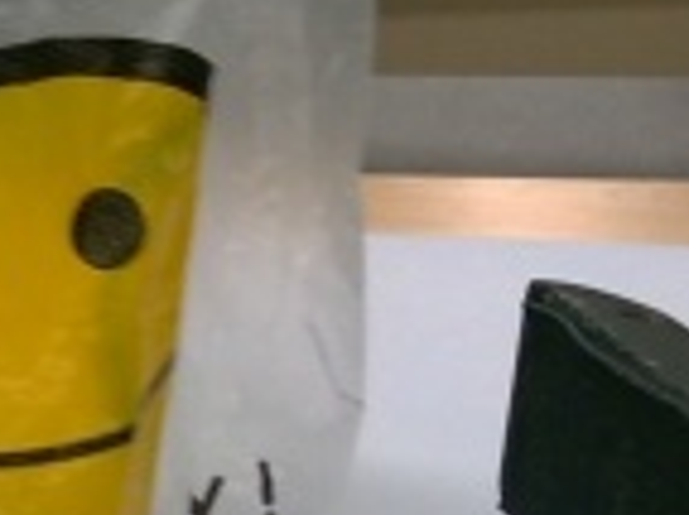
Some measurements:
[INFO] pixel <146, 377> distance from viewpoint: 16.1 cm
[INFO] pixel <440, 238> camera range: 44.9 cm
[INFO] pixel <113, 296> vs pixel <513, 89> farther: pixel <513, 89>
